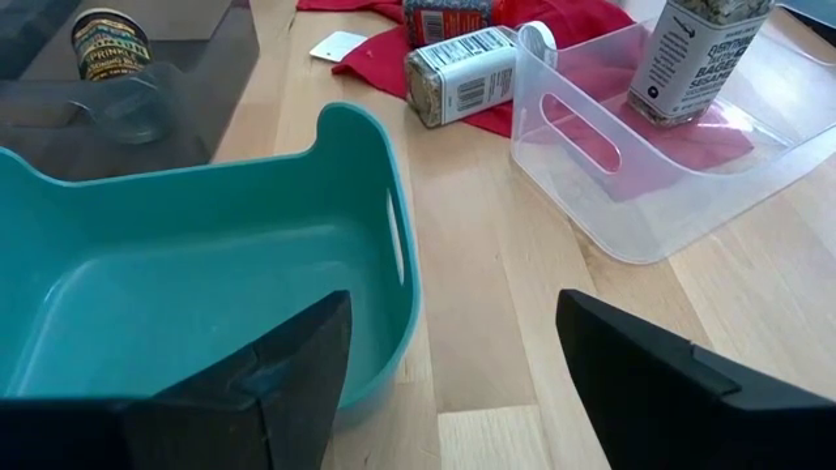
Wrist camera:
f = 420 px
Query: Which way is the small white tag at pixel 337,45, left or right of the gripper jaws?
Result: left
Query: Which way is the teal tray at pixel 163,261, left or right of the gripper jaws?
Result: left
Query: At what distance from the camera does the teal tray at pixel 163,261 appear? Report lengths in centimetres.
Result: 24.4 centimetres
